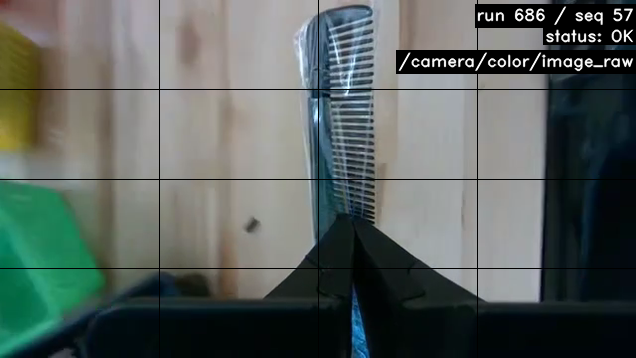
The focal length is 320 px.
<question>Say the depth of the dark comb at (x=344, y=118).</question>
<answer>105mm</answer>
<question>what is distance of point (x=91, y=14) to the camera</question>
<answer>256mm</answer>
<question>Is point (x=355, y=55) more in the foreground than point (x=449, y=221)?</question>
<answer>Yep</answer>
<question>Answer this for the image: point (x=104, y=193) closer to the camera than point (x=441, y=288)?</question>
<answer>Nope</answer>
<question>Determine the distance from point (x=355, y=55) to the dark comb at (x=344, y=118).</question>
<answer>20mm</answer>
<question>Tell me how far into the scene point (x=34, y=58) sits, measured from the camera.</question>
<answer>261mm</answer>
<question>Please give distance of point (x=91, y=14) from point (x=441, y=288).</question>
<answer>324mm</answer>
